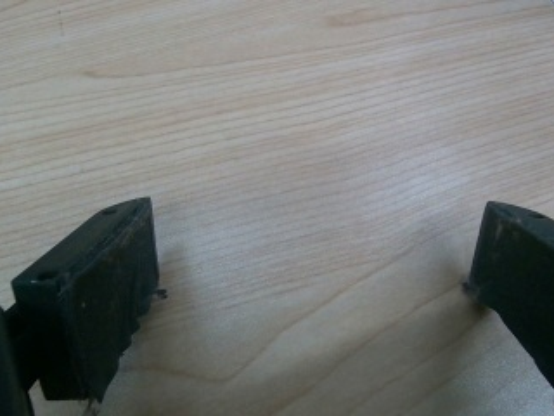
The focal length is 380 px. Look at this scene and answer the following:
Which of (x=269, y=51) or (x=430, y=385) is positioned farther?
(x=269, y=51)

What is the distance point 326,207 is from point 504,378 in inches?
2.47

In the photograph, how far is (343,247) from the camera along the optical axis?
106mm

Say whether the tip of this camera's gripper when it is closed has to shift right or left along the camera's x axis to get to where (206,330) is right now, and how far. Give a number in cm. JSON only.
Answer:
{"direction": "left", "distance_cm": 2.9}

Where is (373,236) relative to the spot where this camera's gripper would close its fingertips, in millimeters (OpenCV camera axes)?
(17, 1, -6)

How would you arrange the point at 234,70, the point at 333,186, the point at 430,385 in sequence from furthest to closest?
1. the point at 234,70
2. the point at 333,186
3. the point at 430,385

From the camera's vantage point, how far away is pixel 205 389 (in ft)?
0.298

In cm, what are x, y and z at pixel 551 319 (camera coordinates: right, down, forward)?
(5.0, 2.0, 6.8)

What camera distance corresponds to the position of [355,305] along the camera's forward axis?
0.326 feet

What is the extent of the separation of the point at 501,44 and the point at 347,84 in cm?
6.4

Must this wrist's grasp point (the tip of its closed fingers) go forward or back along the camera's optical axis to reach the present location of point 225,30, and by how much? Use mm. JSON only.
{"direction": "forward", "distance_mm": 30}

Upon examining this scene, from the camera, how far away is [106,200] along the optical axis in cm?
11.3

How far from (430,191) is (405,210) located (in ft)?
0.034

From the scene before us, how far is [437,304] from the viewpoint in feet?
0.326

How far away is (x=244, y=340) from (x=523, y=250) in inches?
2.61

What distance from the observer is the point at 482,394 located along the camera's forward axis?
90 mm

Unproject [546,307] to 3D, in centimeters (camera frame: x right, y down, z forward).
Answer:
(5.0, 1.8, 6.9)

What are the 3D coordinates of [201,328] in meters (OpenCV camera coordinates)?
(-0.019, 0.031, 0.097)

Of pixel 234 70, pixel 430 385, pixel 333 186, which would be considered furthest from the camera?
pixel 234 70

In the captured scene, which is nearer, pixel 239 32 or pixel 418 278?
pixel 418 278

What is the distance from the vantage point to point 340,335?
3.78 inches

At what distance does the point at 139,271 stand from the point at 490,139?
0.374 ft

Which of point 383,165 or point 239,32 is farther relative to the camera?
point 239,32

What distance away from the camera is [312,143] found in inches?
4.78

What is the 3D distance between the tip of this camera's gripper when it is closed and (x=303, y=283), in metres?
0.018

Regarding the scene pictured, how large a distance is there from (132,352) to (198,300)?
2.0cm

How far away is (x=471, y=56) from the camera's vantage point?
13.8cm
